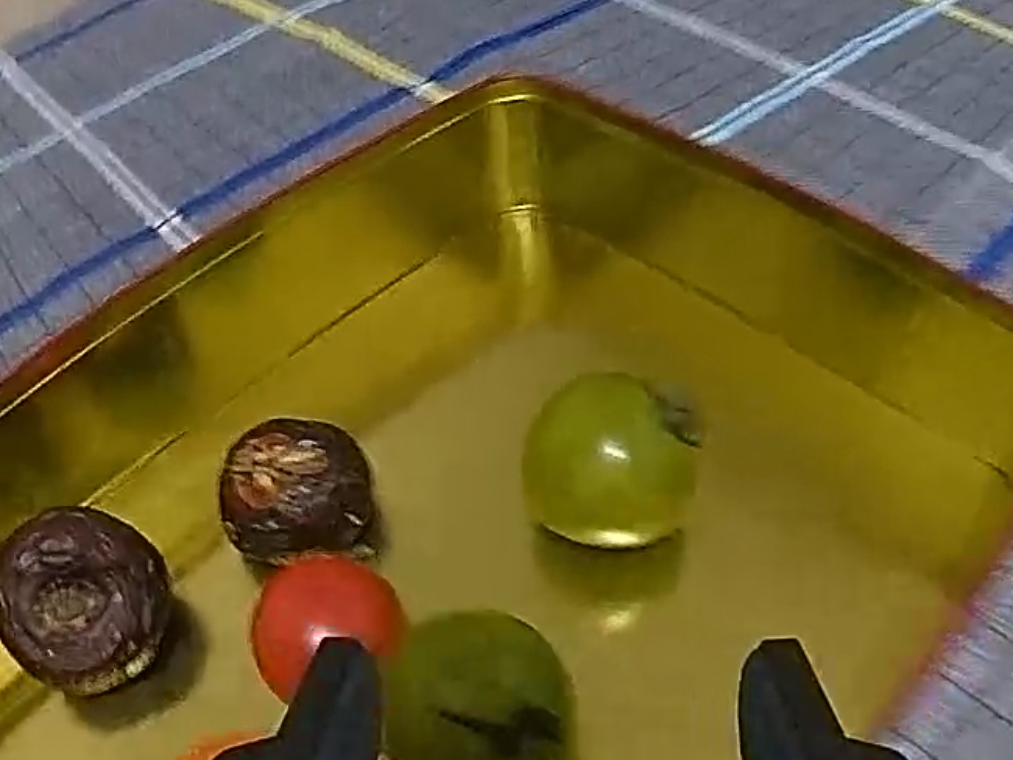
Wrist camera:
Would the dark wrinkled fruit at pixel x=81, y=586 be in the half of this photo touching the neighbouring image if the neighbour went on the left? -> Yes.
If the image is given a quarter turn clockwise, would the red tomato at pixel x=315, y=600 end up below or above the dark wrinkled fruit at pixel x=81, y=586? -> Below.
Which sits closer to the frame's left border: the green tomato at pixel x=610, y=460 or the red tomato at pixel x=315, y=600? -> The red tomato.
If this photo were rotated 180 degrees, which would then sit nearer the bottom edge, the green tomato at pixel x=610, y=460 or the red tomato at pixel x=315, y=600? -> The green tomato.
